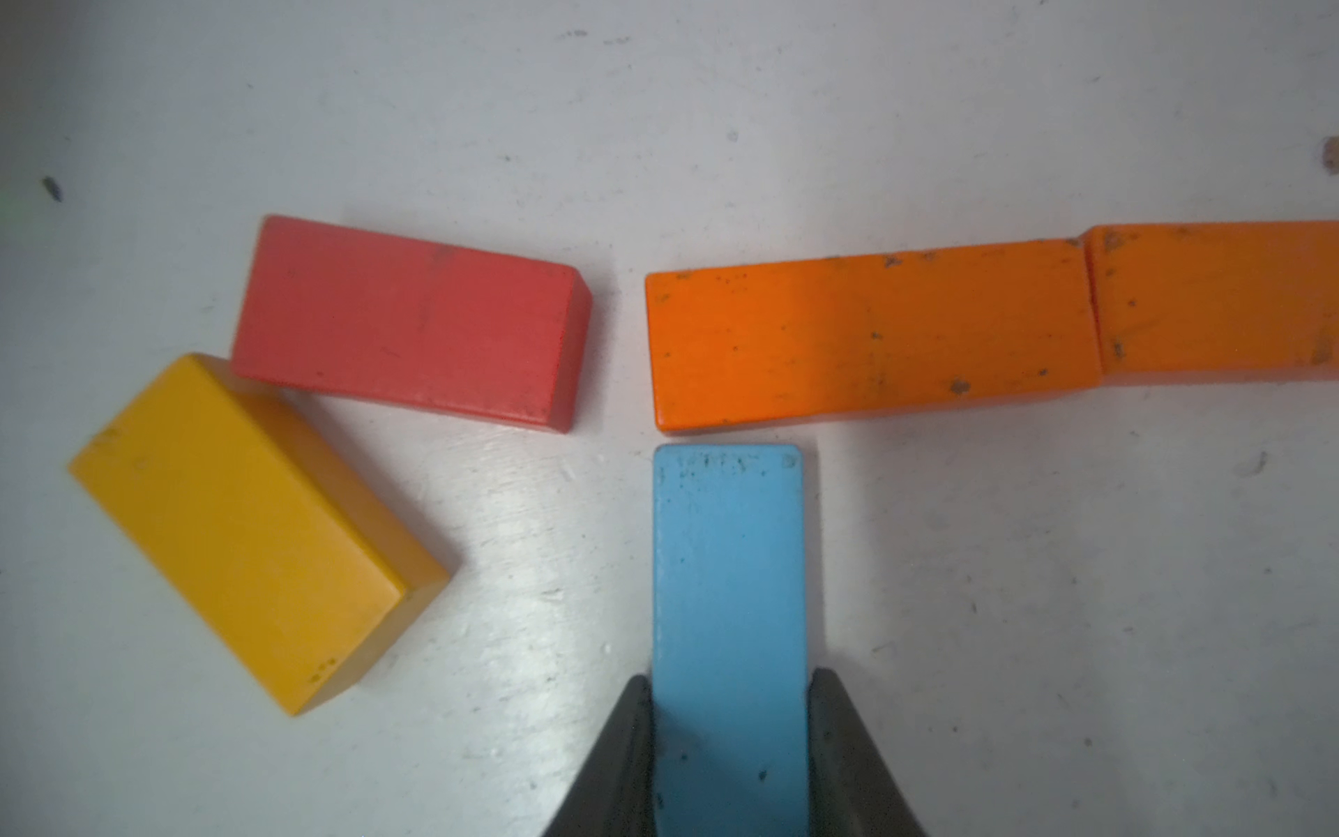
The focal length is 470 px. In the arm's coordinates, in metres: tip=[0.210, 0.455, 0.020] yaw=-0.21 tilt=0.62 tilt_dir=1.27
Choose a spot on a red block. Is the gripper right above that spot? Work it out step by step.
Red block: at (410, 323)
Spot straight below the gripper: (721, 705)
Gap right in the picture ≈ -0.062 m
Gap up in the picture ≈ 0.069 m
Picture right, in the arm's axes = (cos(yaw), sin(yaw)) = (cos(-0.21), sin(-0.21)) = (0.978, -0.208)
Picture up, in the arm's axes = (-sin(yaw), cos(yaw)) = (0.208, 0.978)
Move = gap right · picture right + gap up · picture up = -0.062 · (0.978, -0.208) + 0.069 · (0.208, 0.978) = (-0.046, 0.080) m
Target = tip + move = (0.210, 0.455) + (-0.046, 0.080) = (0.164, 0.535) m
Distance to move = √((-0.046)² + 0.080²) = 0.092 m
Lined up (within 0.02 m)? 0.092 ≥ 0.02, so no
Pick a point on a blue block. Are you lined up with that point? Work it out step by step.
Blue block: at (728, 565)
Spot straight below the gripper: (721, 705)
Gap right in the picture ≈ 0.000 m
Gap up in the picture ≈ 0.027 m
Picture right, in the arm's axes = (cos(yaw), sin(yaw)) = (cos(-0.21), sin(-0.21)) = (0.978, -0.208)
Picture up, in the arm's axes = (-sin(yaw), cos(yaw)) = (0.208, 0.978)
Move = gap right · picture right + gap up · picture up = 0.000 · (0.978, -0.208) + 0.027 · (0.208, 0.978) = (0.006, 0.026) m
Target = tip + move = (0.210, 0.455) + (0.006, 0.026) = (0.216, 0.481) m
Distance to move = √(0.006² + 0.026²) = 0.027 m
Lined up (within 0.02 m)? 0.027 ≥ 0.02, so no
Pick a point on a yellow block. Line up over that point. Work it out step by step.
Yellow block: at (246, 521)
Spot straight below the gripper: (721, 705)
Gap right in the picture ≈ -0.088 m
Gap up in the picture ≈ 0.033 m
Picture right, in the arm's axes = (cos(yaw), sin(yaw)) = (cos(-0.21), sin(-0.21)) = (0.978, -0.208)
Picture up, in the arm's axes = (-sin(yaw), cos(yaw)) = (0.208, 0.978)
Move = gap right · picture right + gap up · picture up = -0.088 · (0.978, -0.208) + 0.033 · (0.208, 0.978) = (-0.079, 0.051) m
Target = tip + move = (0.210, 0.455) + (-0.079, 0.051) = (0.131, 0.506) m
Distance to move = √((-0.079)² + 0.051²) = 0.094 m
Lined up already (within 0.02 m)? 0.094 ≥ 0.02, so no
